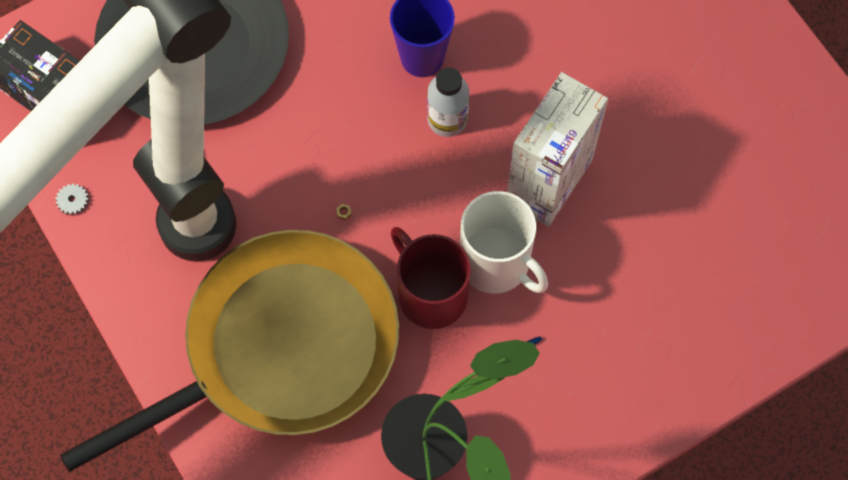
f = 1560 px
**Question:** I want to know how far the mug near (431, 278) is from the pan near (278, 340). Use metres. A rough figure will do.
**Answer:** 0.2 m

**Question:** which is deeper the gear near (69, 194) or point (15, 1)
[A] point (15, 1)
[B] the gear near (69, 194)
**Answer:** A

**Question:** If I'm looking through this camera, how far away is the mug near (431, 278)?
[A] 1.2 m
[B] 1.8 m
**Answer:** B

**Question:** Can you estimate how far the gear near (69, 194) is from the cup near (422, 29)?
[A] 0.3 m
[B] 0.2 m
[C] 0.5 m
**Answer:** C

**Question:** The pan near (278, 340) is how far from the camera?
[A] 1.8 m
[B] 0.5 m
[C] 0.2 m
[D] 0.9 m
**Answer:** A

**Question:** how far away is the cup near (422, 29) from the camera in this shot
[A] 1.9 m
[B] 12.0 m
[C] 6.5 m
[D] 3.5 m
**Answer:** A

